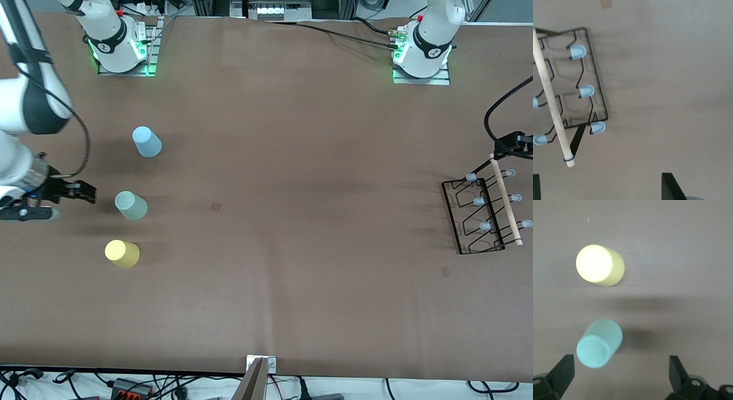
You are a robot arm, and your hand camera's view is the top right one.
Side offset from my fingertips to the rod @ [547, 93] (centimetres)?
Estimate: 9.2 cm to the left.

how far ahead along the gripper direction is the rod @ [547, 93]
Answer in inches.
6.0 in or so.

